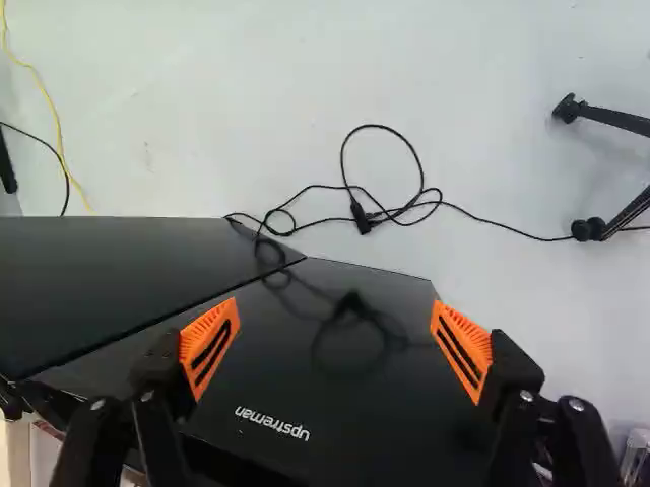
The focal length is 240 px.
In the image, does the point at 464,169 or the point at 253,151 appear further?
the point at 253,151

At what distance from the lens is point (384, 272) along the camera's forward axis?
0.868 meters

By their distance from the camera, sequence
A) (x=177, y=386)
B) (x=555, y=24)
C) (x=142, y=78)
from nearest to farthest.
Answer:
(x=177, y=386)
(x=555, y=24)
(x=142, y=78)

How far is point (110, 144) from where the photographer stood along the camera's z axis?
116.7 cm

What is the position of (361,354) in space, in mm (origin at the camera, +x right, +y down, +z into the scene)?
(34, 136, 327)

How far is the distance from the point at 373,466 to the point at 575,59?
1.148 meters

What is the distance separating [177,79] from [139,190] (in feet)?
1.761

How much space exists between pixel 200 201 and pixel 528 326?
4.518ft

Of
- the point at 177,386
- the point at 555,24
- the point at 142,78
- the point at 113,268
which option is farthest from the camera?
the point at 142,78

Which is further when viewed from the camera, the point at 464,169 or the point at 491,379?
the point at 464,169

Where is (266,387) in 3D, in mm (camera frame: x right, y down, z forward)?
(-70, 134, 244)

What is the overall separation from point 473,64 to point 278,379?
3.371ft

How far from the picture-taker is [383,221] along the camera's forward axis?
889 millimetres

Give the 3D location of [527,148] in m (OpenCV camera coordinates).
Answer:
(0.610, -0.337, 0.762)

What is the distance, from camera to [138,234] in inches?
21.94

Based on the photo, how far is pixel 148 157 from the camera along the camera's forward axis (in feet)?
3.674

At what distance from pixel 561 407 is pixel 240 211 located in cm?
108.9

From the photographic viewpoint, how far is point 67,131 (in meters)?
1.223

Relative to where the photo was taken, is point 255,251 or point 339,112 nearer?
point 255,251

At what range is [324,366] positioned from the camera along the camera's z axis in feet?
0.951

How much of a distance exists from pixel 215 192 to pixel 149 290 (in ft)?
2.513

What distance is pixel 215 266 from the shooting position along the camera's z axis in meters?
0.575

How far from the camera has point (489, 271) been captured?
83.5 centimetres
